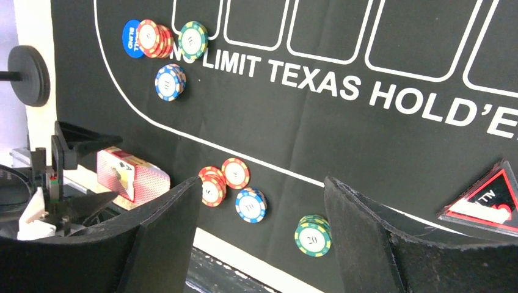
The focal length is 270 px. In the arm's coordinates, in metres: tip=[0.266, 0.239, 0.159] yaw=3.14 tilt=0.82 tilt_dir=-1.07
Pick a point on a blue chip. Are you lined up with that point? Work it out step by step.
Blue chip: pixel (250, 205)
Going straight down, the gripper lands at: (326, 159)
Gap right in the picture ≈ -0.087 m
Gap up in the picture ≈ -0.060 m
Picture right, in the arm's axes = (cos(yaw), sin(yaw)) = (cos(3.14), sin(3.14)) = (-1.000, 0.002)
Picture up, in the arm's axes = (-sin(yaw), cos(yaw)) = (-0.002, -1.000)
Move = gap right · picture right + gap up · picture up = -0.087 · (-1.000, 0.002) + (-0.060) · (-0.002, -1.000) = (0.087, 0.060) m
Target = tip + move = (0.266, 0.239) + (0.087, 0.060) = (0.353, 0.299) m
Length of the move = √(0.087² + 0.060²) = 0.106 m
Lined up (within 0.02 m)? 0.106 ≥ 0.02, so no
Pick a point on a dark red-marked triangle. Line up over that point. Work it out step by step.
Dark red-marked triangle: pixel (488, 201)
Going straight down, the gripper lands at: (326, 159)
Gap right in the picture ≈ 0.137 m
Gap up in the picture ≈ -0.026 m
Picture right, in the arm's axes = (cos(yaw), sin(yaw)) = (cos(3.14), sin(3.14)) = (-1.000, 0.002)
Picture up, in the arm's axes = (-sin(yaw), cos(yaw)) = (-0.002, -1.000)
Move = gap right · picture right + gap up · picture up = 0.137 · (-1.000, 0.002) + (-0.026) · (-0.002, -1.000) = (-0.137, 0.026) m
Target = tip + move = (0.266, 0.239) + (-0.137, 0.026) = (0.129, 0.265) m
Length of the move = √((-0.137)² + 0.026²) = 0.139 m
Lined up before the move (within 0.02 m)? 0.139 ≥ 0.02, so no
